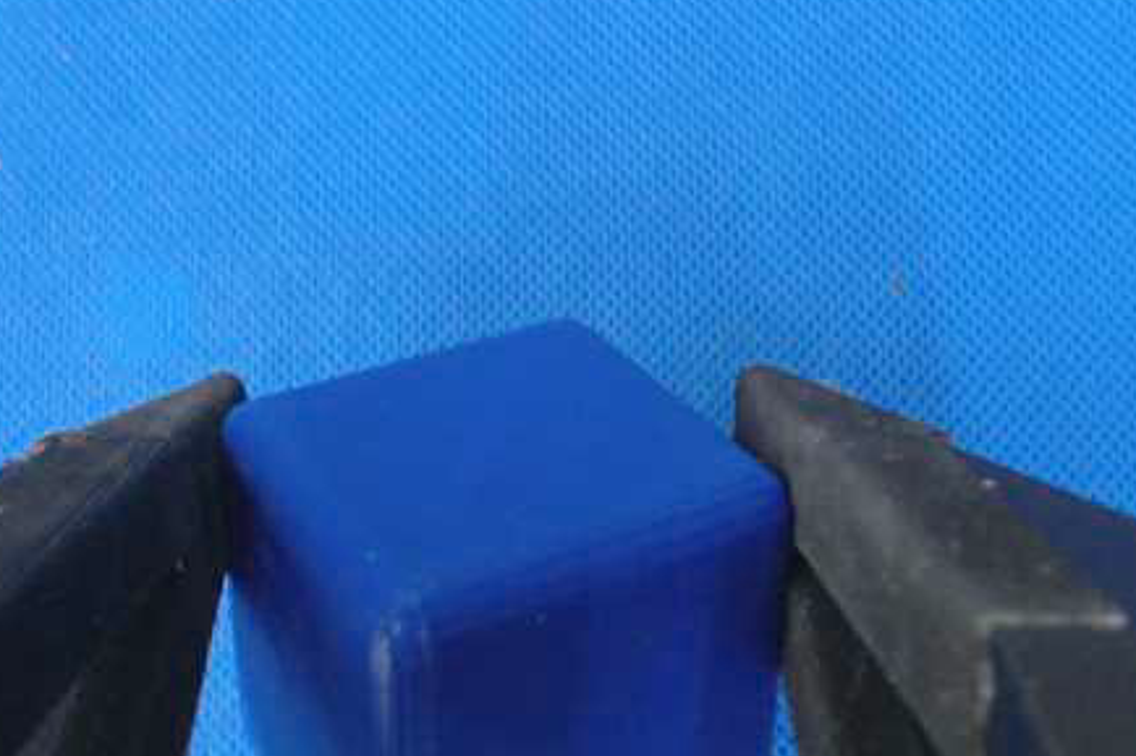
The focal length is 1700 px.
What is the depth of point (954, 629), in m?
0.096
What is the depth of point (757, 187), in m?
0.219
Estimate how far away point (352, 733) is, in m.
0.124
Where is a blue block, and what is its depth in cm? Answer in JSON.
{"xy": [503, 613], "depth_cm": 11.8}
